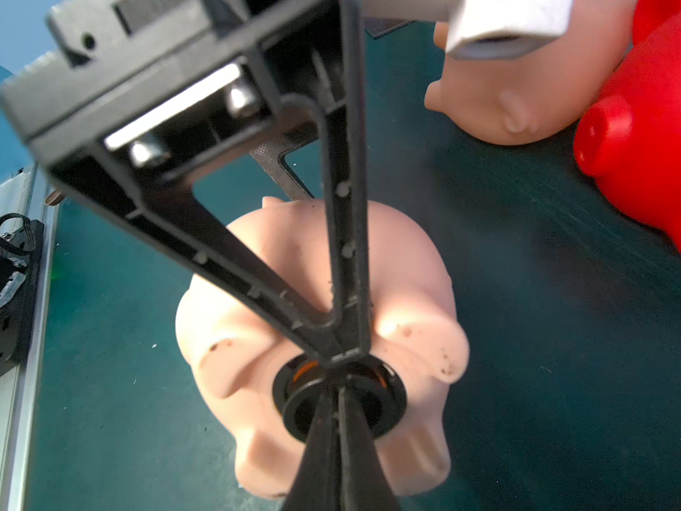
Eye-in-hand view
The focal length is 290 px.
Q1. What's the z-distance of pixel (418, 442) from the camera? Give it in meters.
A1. In this image, the depth of pixel (418, 442) is roughly 0.11m.

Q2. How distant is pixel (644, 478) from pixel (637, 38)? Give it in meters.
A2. Pixel (637, 38) and pixel (644, 478) sit about 0.21m from each other.

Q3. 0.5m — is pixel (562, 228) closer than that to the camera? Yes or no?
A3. yes

